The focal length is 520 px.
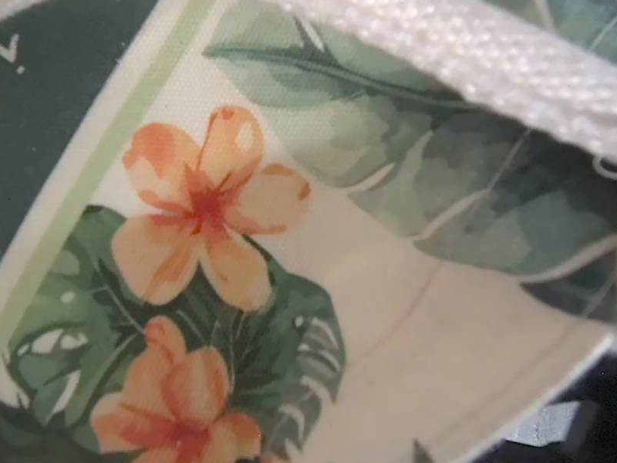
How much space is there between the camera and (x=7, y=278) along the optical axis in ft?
0.41

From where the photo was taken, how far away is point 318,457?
93 millimetres

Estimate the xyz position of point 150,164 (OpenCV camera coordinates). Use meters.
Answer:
(-0.039, -0.015, 0.124)

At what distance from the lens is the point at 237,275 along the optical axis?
0.12m

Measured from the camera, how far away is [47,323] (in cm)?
12.2

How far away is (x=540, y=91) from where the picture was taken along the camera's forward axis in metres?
0.08

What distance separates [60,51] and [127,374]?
0.251ft

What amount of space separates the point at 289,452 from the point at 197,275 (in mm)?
42

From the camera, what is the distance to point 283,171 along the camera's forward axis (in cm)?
11.9

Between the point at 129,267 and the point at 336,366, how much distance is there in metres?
0.05

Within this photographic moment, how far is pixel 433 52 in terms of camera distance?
0.09 metres

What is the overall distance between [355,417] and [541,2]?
8.1 cm

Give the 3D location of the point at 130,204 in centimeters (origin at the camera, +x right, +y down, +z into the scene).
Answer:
(-4.4, -0.6, 12.4)

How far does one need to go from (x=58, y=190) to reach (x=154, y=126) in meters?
0.03

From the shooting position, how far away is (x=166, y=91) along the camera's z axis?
4.85 inches

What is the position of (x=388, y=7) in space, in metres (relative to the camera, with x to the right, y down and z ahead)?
(0.014, -0.037, 0.089)

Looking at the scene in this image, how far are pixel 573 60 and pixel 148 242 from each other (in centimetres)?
9.4

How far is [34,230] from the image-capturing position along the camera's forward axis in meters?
0.12
